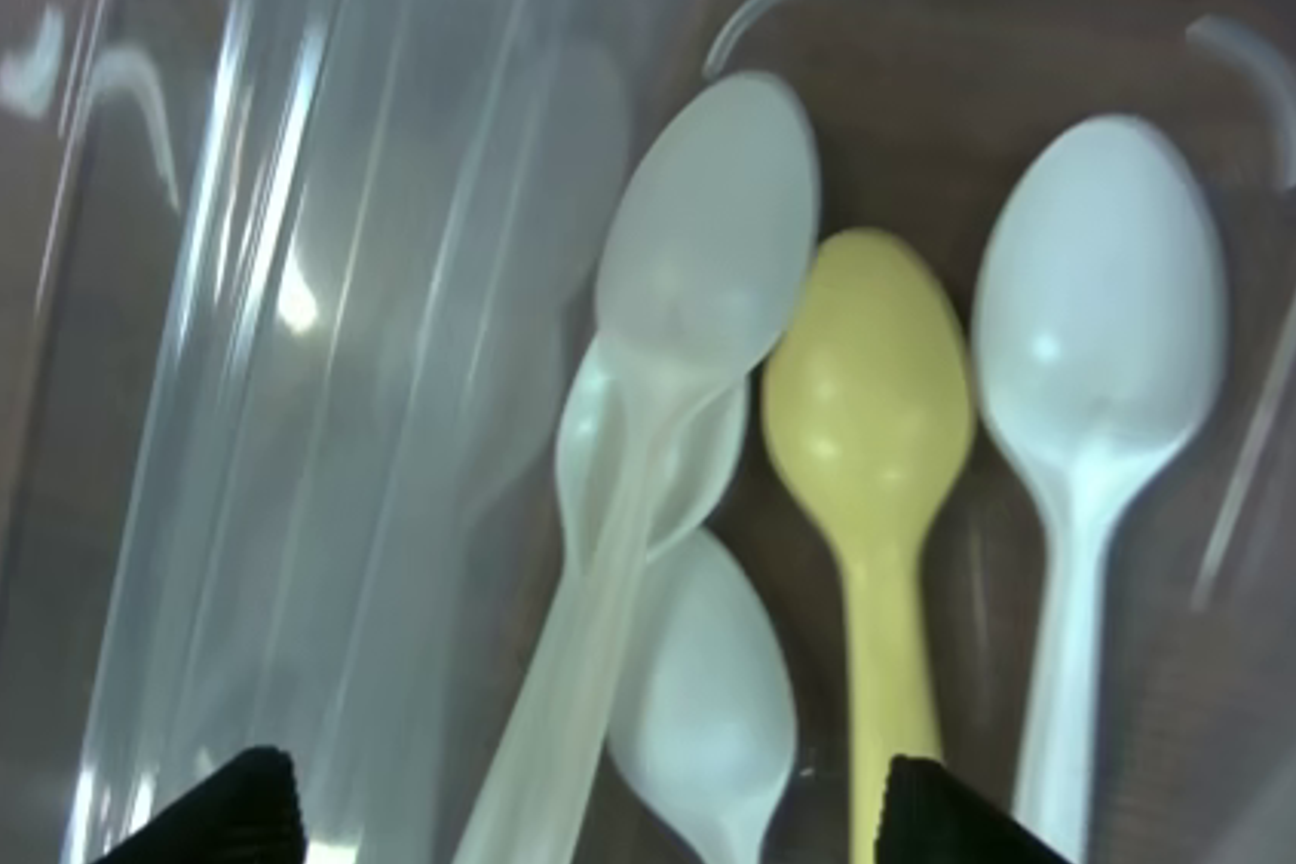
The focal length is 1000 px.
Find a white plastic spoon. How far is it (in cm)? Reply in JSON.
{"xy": [703, 718], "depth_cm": 18.6}
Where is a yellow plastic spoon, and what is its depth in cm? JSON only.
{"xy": [865, 393], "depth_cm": 17.2}
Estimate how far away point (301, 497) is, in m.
0.215
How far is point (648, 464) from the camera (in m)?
0.189
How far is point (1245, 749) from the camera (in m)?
0.167
